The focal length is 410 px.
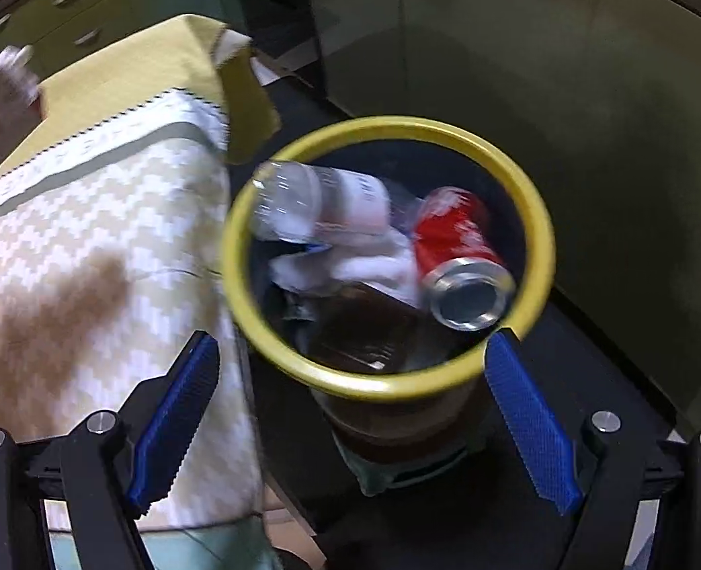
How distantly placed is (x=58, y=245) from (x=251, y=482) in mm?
217

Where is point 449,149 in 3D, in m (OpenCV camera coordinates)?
(0.084, -0.112, 0.327)

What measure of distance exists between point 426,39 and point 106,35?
1.483m

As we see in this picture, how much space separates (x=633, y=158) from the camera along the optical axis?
0.490 m

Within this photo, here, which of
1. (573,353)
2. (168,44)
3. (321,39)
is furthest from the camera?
(321,39)

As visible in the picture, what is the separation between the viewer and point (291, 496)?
2.225 feet

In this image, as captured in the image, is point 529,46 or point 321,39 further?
point 321,39

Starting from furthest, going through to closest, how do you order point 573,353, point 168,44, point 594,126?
1. point 573,353
2. point 594,126
3. point 168,44

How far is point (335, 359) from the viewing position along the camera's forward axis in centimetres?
30.8

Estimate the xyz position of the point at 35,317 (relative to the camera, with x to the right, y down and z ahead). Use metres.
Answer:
(-0.215, 0.030, 0.225)

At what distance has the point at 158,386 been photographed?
0.092m

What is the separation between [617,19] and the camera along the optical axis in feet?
1.191

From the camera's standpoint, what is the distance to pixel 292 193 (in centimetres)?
28.0

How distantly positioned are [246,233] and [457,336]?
0.171 meters

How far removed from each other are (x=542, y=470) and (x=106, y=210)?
0.994 ft

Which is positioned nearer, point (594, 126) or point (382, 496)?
point (594, 126)

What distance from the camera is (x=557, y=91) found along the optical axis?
538 millimetres

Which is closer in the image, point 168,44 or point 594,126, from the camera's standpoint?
point 168,44

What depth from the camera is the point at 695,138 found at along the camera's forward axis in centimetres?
37.2

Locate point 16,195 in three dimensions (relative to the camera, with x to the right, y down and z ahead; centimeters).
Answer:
(-32.1, -7.3, 29.5)

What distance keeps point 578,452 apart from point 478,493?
81.4 cm

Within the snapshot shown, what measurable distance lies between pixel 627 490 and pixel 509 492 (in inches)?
32.93

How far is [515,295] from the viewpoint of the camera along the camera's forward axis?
26.6 centimetres
